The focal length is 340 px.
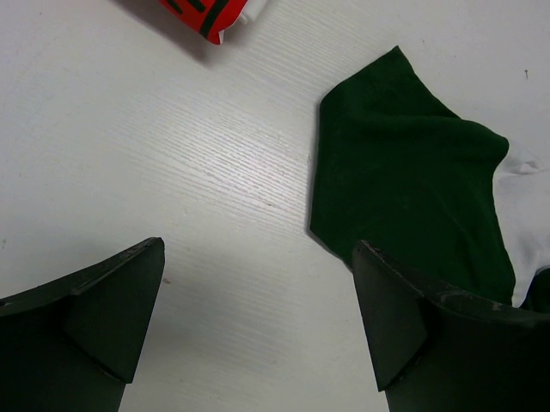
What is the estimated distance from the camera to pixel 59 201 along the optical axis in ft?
0.796

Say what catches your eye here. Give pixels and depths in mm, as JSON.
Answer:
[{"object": "green t-shirt", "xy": [404, 172], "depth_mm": 305}, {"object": "red-and-white t-shirt", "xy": [210, 13], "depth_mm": 220}]

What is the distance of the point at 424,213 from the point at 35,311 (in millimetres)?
309

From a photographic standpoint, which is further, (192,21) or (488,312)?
(192,21)

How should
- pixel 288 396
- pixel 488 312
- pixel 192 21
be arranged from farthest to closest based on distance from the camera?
pixel 288 396, pixel 192 21, pixel 488 312

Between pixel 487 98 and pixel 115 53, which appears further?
pixel 487 98

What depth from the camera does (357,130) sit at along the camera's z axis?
0.939 ft

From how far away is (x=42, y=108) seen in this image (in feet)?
0.787

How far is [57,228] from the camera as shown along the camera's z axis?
24.2 cm

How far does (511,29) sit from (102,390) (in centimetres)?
45.0

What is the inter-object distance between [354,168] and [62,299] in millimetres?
249

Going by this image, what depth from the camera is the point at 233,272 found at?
0.271 m

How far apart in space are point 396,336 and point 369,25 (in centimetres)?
29.3

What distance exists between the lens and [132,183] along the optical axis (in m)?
0.254

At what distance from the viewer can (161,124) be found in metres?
0.259

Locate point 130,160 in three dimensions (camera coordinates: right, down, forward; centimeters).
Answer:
(-10.4, -3.7, 25.4)

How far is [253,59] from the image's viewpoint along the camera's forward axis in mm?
276

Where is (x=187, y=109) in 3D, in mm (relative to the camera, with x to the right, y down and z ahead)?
(-63, -78, 264)
